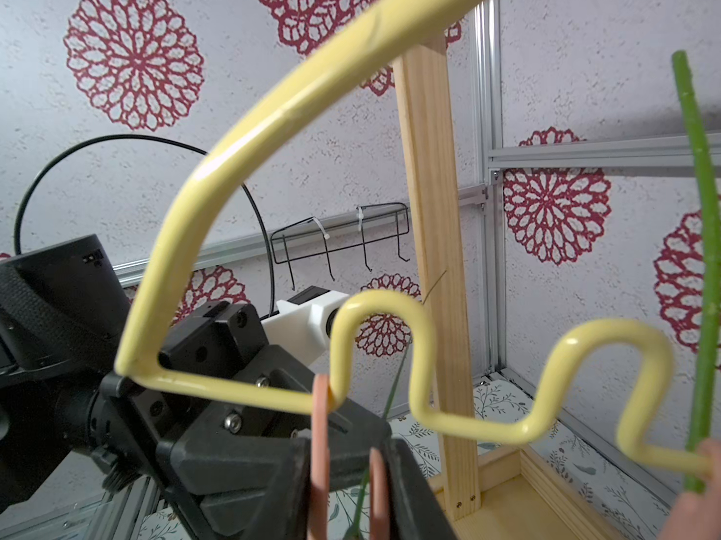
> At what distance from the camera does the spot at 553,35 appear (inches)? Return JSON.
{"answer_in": 19.1}
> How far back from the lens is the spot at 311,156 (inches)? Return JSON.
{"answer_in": 21.8}
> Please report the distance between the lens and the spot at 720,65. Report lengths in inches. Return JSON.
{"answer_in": 13.2}
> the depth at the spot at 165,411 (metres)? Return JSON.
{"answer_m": 0.136}
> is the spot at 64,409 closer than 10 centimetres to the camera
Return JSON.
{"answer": false}
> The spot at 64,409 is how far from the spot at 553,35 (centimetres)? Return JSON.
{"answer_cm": 66.2}
